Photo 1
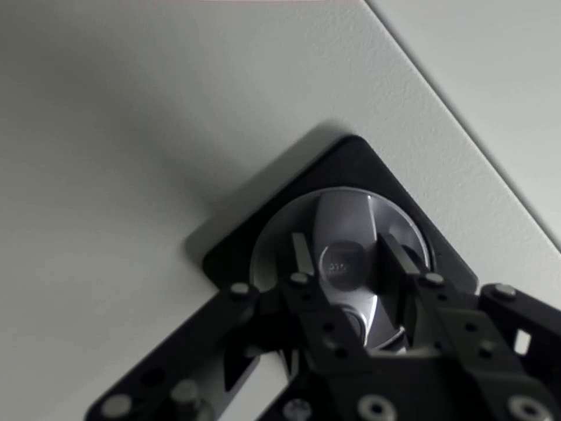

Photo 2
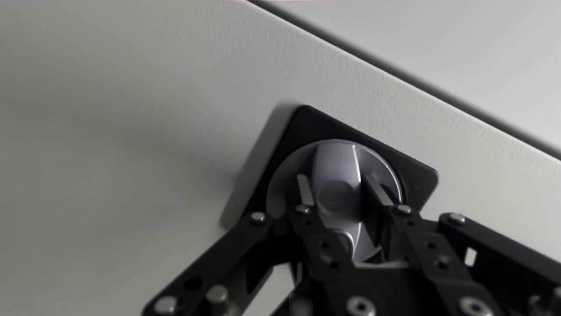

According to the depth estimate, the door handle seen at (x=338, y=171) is one hundred sixty-two millimetres from the camera.
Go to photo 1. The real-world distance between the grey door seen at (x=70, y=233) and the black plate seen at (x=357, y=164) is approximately one hundred twenty-nine millimetres.
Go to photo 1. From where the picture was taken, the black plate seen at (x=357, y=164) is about one hundred seventy-six millimetres away.
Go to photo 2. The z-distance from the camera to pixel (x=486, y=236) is one hundred nine millimetres.
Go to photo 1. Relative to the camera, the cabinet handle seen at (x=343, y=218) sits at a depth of one hundred sixty-five millimetres.
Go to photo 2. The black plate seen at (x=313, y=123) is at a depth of one hundred seventy-four millimetres.
